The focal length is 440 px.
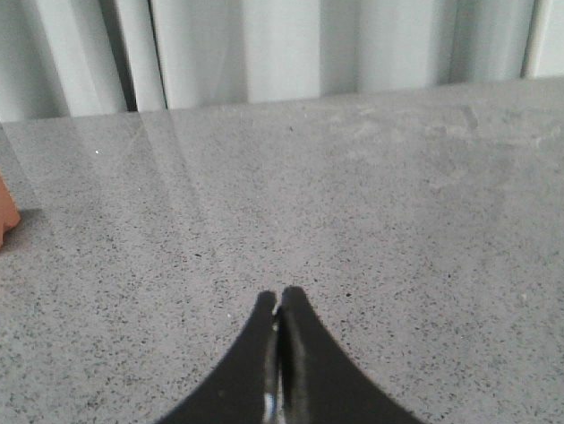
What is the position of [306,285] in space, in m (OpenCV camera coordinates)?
(0.018, 0.053, 0.317)

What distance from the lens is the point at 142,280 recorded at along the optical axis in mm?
336

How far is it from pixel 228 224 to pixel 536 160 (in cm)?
31.1

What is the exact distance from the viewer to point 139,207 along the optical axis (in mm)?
425

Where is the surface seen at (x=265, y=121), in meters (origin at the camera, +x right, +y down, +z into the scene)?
(-0.022, -0.121, 0.586)

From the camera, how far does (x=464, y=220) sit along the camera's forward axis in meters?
0.369

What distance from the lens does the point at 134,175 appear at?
0.485 meters

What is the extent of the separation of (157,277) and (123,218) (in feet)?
0.334

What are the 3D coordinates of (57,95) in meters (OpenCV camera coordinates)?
(-0.344, -0.179, 0.676)

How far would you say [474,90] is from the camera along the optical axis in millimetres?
615

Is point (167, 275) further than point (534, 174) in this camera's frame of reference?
No

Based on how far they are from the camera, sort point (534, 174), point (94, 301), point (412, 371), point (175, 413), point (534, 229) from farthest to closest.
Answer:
point (534, 174), point (534, 229), point (94, 301), point (412, 371), point (175, 413)

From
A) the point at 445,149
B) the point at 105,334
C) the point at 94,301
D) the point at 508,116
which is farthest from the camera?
the point at 508,116

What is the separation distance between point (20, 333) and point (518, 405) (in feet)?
1.005

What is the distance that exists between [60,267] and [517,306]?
0.336 m

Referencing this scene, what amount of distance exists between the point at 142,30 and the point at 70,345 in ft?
1.499

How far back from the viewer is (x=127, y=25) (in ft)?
1.944

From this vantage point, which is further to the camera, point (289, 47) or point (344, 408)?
point (289, 47)

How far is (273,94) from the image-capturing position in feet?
2.151

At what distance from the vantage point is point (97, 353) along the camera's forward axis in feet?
0.921

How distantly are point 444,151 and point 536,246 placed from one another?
167 millimetres

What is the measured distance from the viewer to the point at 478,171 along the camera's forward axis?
1.421 ft
